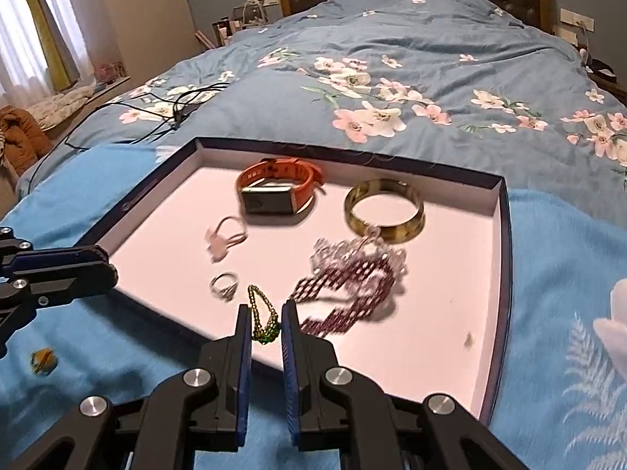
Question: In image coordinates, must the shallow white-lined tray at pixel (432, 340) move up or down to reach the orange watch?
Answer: Up

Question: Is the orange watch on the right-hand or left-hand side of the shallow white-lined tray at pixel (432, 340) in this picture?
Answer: Left

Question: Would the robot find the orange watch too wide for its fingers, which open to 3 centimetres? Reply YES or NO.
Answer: YES

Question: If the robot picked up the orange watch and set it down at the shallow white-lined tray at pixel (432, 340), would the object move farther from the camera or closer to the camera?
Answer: Closer

